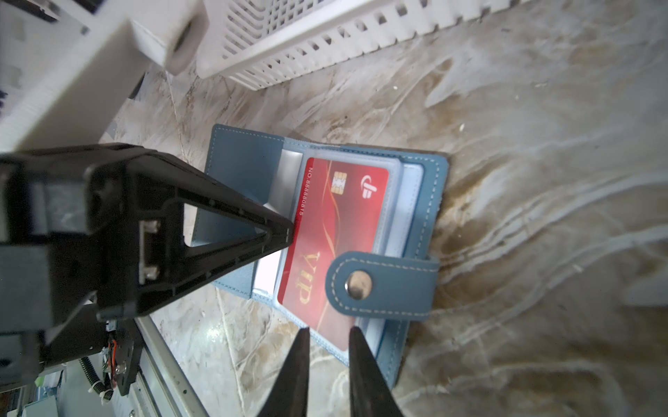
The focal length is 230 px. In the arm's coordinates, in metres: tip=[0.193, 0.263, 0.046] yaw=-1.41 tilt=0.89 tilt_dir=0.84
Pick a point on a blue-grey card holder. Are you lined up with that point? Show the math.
Blue-grey card holder: at (244, 152)
Going straight down, the gripper lands at: (364, 322)
Error right in the picture ≈ -0.071 m
Error up in the picture ≈ 0.095 m
Picture right, in the arm's axes = (cos(yaw), sin(yaw)) = (cos(-1.41), sin(-1.41)) = (0.160, -0.987)
Picture up, in the arm's axes = (-sin(yaw), cos(yaw)) = (0.987, 0.160)
Move = error right × picture right + error up × picture up = -0.071 × (0.160, -0.987) + 0.095 × (0.987, 0.160) = (0.082, 0.085) m
Goal = tip + move = (0.193, 0.263) + (0.082, 0.085) = (0.275, 0.348) m
Length of the move = √(0.082² + 0.085²) = 0.118 m
Lined up (within 0.02 m)? 0.118 ≥ 0.02, so no
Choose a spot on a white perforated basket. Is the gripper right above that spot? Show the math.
White perforated basket: at (270, 41)
Going straight down, the gripper lands at: (364, 322)
Error right in the picture ≈ -0.022 m
Error up in the picture ≈ 0.131 m
Picture right, in the arm's axes = (cos(yaw), sin(yaw)) = (cos(-1.41), sin(-1.41)) = (0.160, -0.987)
Picture up, in the arm's axes = (-sin(yaw), cos(yaw)) = (0.987, 0.160)
Move = error right × picture right + error up × picture up = -0.022 × (0.160, -0.987) + 0.131 × (0.987, 0.160) = (0.126, 0.043) m
Goal = tip + move = (0.193, 0.263) + (0.126, 0.043) = (0.319, 0.306) m
Length of the move = √(0.126² + 0.043²) = 0.133 m
Lined up (within 0.02 m)? 0.133 ≥ 0.02, so no
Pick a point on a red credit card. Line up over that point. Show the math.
Red credit card: at (342, 196)
Going straight down, the gripper lands at: (364, 322)
Error right in the picture ≈ -0.005 m
Error up in the picture ≈ 0.059 m
Picture right, in the arm's axes = (cos(yaw), sin(yaw)) = (cos(-1.41), sin(-1.41)) = (0.160, -0.987)
Picture up, in the arm's axes = (-sin(yaw), cos(yaw)) = (0.987, 0.160)
Move = error right × picture right + error up × picture up = -0.005 × (0.160, -0.987) + 0.059 × (0.987, 0.160) = (0.057, 0.014) m
Goal = tip + move = (0.193, 0.263) + (0.057, 0.014) = (0.250, 0.277) m
Length of the move = √(0.057² + 0.014²) = 0.059 m
Lined up already (within 0.02 m)? 0.059 ≥ 0.02, so no
